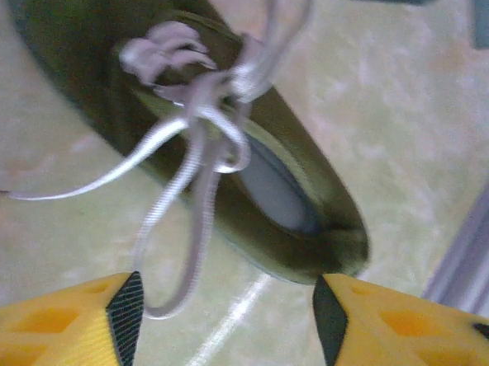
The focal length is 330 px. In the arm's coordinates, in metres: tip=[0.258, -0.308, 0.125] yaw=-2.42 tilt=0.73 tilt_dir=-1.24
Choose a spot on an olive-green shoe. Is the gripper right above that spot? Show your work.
Olive-green shoe: pixel (286, 211)
Where the gripper would land: (170, 242)
Gap right in the picture ~ 0.064 m
Gap up in the picture ~ 0.020 m
Picture right, in the arm's axes = (cos(yaw), sin(yaw)) = (cos(-2.42), sin(-2.42)) = (-0.751, -0.661)
Picture up, in the arm's axes = (-sin(yaw), cos(yaw)) = (0.661, -0.751)
Move = gap right * picture right + gap up * picture up = 0.064 * (-0.751, -0.661) + 0.020 * (0.661, -0.751) = (-0.035, -0.057) m
Goal = tip + move = (0.258, -0.308) + (-0.035, -0.057) = (0.223, -0.365) m
Distance to move = sqrt((-0.035)**2 + (-0.057)**2) = 0.067 m
Lined up (within 0.02 m)? 0.067 >= 0.02, so no
